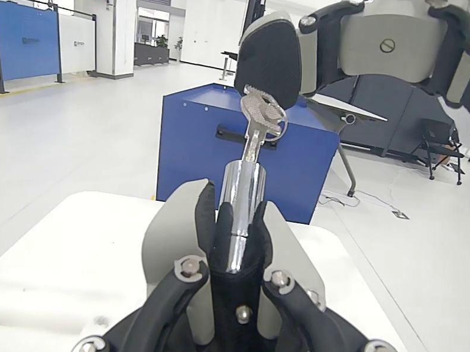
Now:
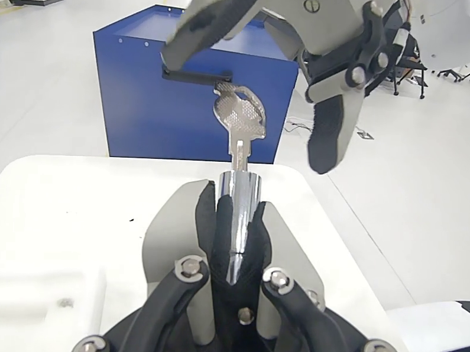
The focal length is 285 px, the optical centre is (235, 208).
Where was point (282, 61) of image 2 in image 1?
[323, 132]
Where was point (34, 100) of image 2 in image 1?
[92, 153]
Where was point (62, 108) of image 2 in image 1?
[115, 162]
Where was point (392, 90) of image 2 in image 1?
[427, 174]
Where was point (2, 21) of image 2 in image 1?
[77, 87]
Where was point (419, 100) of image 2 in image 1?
[456, 186]
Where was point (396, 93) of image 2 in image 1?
[432, 178]
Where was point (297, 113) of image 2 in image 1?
[331, 188]
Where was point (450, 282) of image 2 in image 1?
out of view
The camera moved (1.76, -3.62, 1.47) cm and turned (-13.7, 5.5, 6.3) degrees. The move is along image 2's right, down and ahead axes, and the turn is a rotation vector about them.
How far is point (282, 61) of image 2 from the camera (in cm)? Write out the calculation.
Match in image 1: (323, 132)
Lens distortion: small
With the camera's turn undone = (323, 132) rotated by (13.7, -5.5, -6.3) degrees = (288, 47)
Parallax in y = 47 − 61 = -14 px
Pixels from centre = 47 − 208 = -161 px
Depth = (focal length × move down − pixels from centre × move ahead) / parallax = (285 × (-3.62) − (-161) × 1.47) / (-14) = (-1031.7 − (-236.67)) / (-14) = -795.03 / (-14) = 56.8 cm
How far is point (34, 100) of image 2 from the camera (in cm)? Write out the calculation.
Match in image 1: (92, 153)
Lens distortion: too large to triangulate
Depth by eye ≈ 204.9 cm
